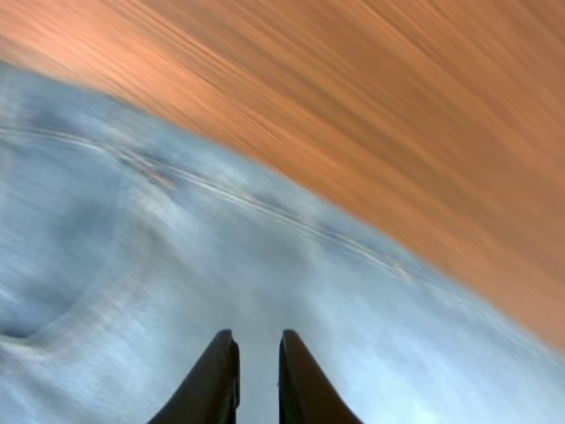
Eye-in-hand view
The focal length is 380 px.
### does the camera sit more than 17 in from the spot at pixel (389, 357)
Nope.

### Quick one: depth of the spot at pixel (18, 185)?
6.1 in.

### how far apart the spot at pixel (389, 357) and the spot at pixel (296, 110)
5.9 in.

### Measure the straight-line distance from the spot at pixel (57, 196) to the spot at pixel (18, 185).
0.6 in.

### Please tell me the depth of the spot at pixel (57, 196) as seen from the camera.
6.3 in.

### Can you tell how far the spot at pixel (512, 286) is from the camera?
10.0 in.

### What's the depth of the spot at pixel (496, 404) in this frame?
10.0 in.

